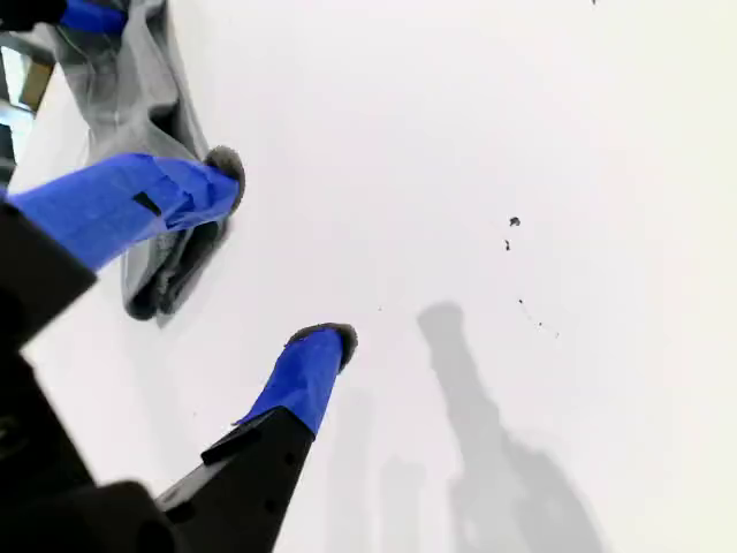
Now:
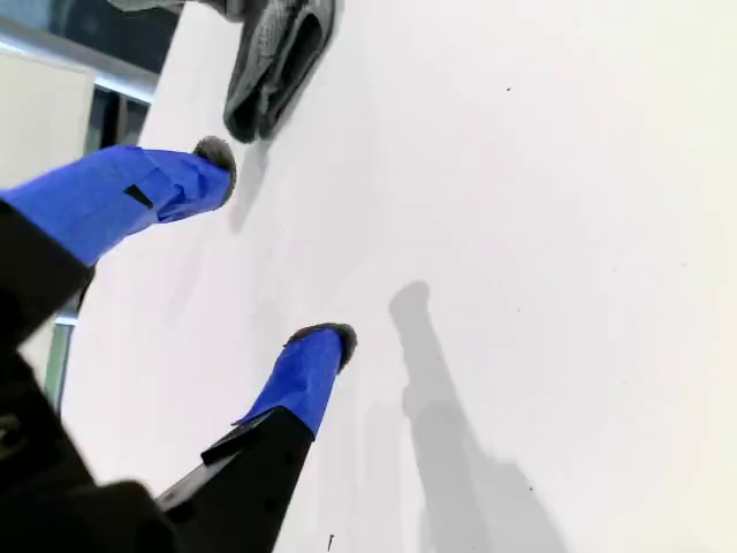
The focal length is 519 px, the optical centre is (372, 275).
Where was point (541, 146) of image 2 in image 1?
[414, 358]
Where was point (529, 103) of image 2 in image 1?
[399, 327]
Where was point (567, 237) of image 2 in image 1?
[443, 422]
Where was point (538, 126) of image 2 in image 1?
[409, 344]
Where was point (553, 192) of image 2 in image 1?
[428, 391]
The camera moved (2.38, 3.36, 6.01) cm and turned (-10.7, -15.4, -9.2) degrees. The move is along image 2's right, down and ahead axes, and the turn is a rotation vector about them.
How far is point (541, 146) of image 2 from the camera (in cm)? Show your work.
Same point in image 1: (414, 358)
Lens distortion: small
Without the rotation = (414, 358) rotated by (10.7, 15.4, 9.2) degrees = (552, 280)
Parallax in y = 280 - 146 = 134 px
Pixels from centre = 280 - 275 = 5 px
Depth = (focal length * move down - pixels from centre * move ahead) / parallax = (519 * 3.36 - 5 * 6.01) / 134 = (1743.84 - 30.05) / 134 = 1713.79 / 134 = 12.8 cm
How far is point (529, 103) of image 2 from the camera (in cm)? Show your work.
Same point in image 1: (399, 327)
Lens distortion: small
Without the rotation = (399, 327) rotated by (10.7, 15.4, 9.2) degrees = (543, 245)
Parallax in y = 245 - 103 = 142 px
Pixels from centre = 245 - 275 = -30 px
Depth = (focal length * move down - pixels from centre * move ahead) / parallax = (519 * 3.36 - (-30) * 6.01) / 142 = (1743.84 - (-180.3)) / 142 = 1924.14 / 142 = 13.6 cm
